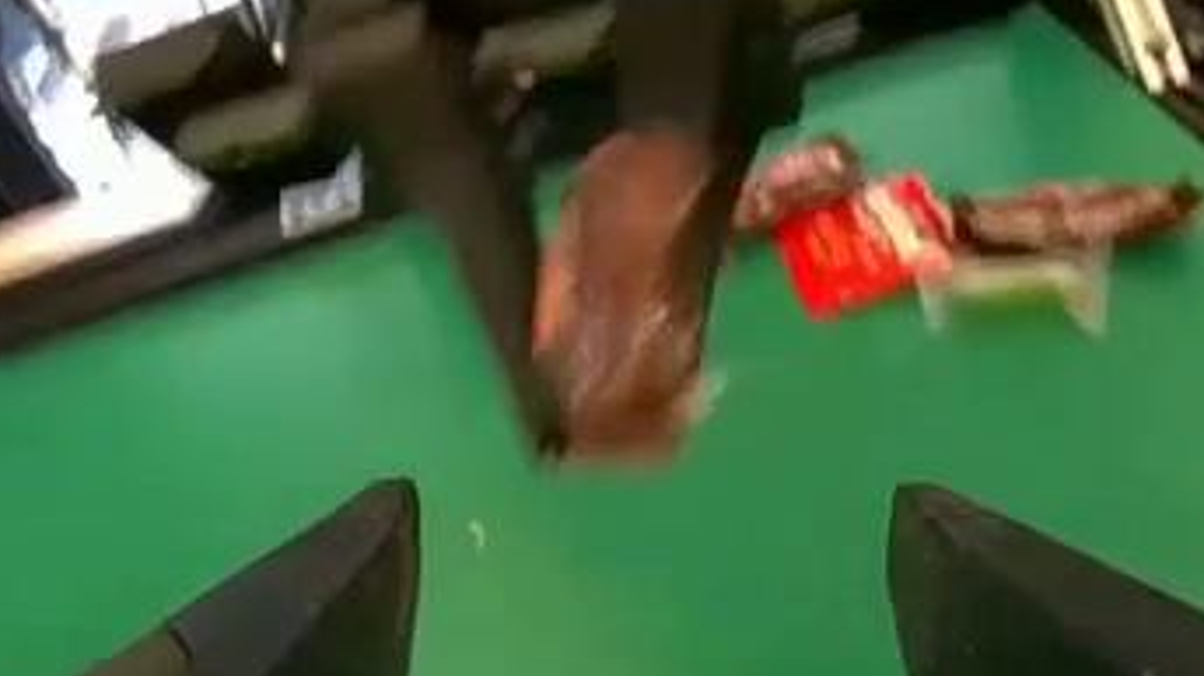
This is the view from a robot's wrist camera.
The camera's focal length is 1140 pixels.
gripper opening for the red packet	7 cm
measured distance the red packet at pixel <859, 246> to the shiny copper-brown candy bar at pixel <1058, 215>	8 cm
